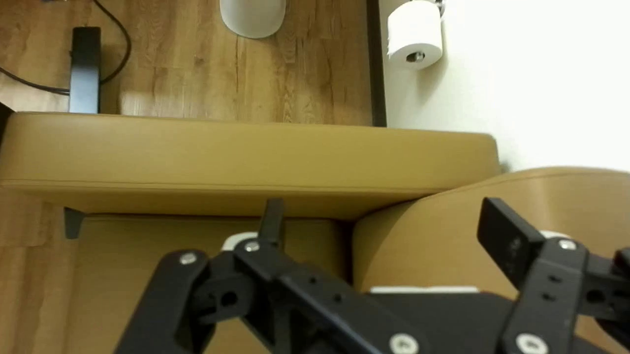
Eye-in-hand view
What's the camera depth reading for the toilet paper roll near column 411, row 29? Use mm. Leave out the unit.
788
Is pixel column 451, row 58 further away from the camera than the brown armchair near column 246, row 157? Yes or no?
Yes.
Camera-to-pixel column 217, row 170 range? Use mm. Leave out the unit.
477
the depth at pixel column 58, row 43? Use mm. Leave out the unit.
1183
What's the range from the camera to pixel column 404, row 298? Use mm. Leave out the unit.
95
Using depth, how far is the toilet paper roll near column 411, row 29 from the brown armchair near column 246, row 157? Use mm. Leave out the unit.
518
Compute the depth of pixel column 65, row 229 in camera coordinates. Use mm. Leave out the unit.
1046
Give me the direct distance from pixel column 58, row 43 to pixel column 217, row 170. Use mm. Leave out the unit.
1094
